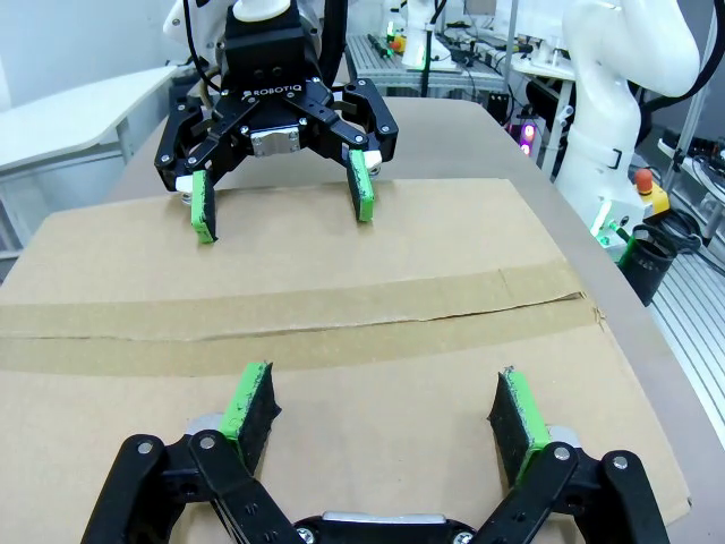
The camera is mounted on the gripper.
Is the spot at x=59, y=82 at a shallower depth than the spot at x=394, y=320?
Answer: nope
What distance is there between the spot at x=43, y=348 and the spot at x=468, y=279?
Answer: roughly 22.2 cm
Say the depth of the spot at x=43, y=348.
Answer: roughly 16.1 cm
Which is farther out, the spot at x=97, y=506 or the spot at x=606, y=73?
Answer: the spot at x=606, y=73
